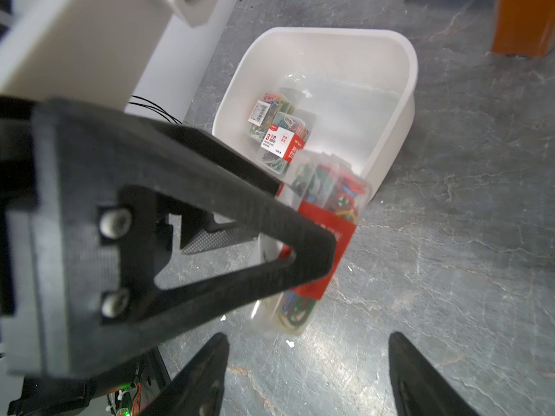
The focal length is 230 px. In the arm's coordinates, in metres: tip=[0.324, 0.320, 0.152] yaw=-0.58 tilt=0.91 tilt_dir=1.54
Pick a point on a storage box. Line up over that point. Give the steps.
Storage box: pixel (408, 90)
Going straight down, the gripper lands at: (397, 307)
Gap right in the image ≈ 0.038 m
Gap up in the image ≈ 0.153 m
Image right, in the arm's axes = (cos(yaw), sin(yaw)) = (cos(-0.58), sin(-0.58)) = (0.836, -0.548)
Image up, in the arm's axes = (-sin(yaw), cos(yaw)) = (0.548, 0.836)
Move = gap right × image right + gap up × image up = 0.038 × (0.836, -0.548) + 0.153 × (0.548, 0.836) = (0.116, 0.107) m
Goal = tip + move = (0.324, 0.320) + (0.116, 0.107) = (0.440, 0.427) m
Distance to move = √(0.116² + 0.107²) = 0.158 m
Lined up before moving (within 0.02 m)? 0.158 ≥ 0.02, so no
